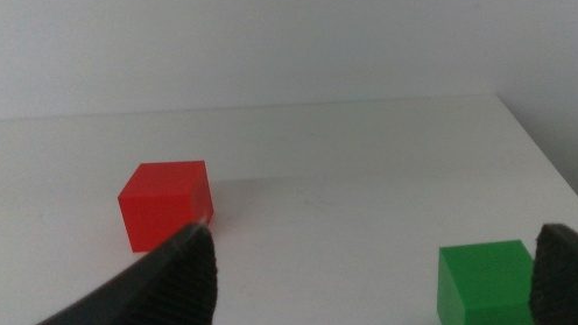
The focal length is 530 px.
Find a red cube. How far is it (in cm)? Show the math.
Pixel: (166, 193)
Endpoints: (123, 213), (208, 190)
Apparent size = sqrt((208 - 123)^2 + (213 - 190)^2) = 88 px
Actual size ≈ 6.4 cm
Distance from the camera = focal length * actual size / apparent size = 530 * 6.4 / 88 = 38.5 cm
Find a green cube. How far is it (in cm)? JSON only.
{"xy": [484, 269], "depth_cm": 28.9}
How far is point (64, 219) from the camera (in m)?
0.448
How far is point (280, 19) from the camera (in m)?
0.606
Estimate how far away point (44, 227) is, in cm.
43.9
